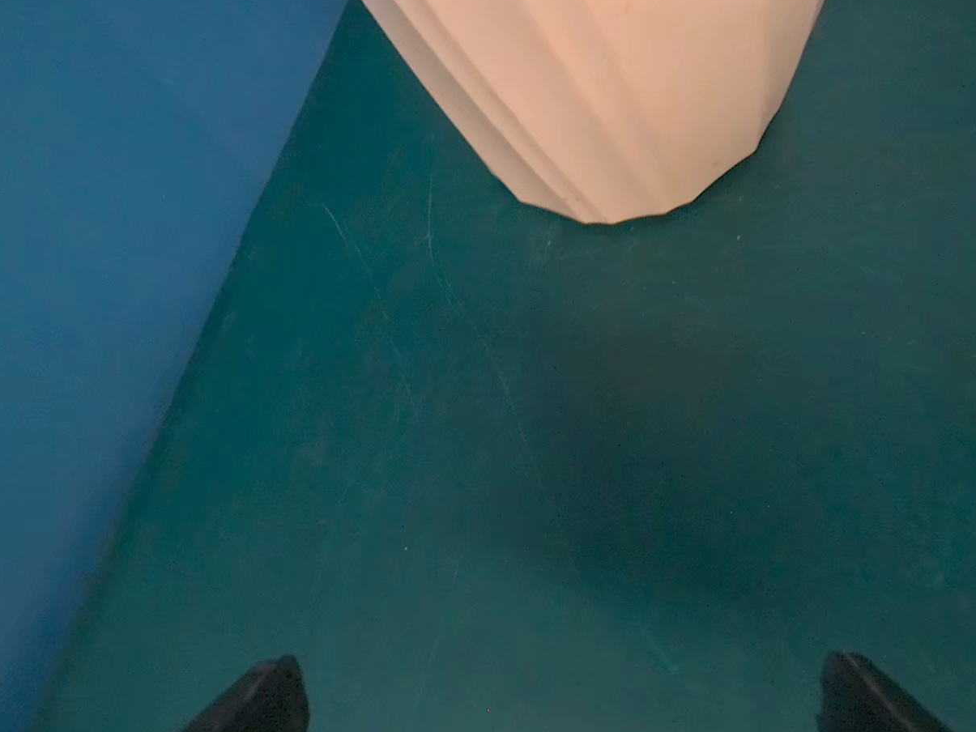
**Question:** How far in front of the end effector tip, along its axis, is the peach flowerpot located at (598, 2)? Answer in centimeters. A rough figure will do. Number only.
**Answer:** 8

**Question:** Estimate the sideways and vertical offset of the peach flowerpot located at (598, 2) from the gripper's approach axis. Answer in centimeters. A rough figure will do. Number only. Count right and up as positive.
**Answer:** 1, 10

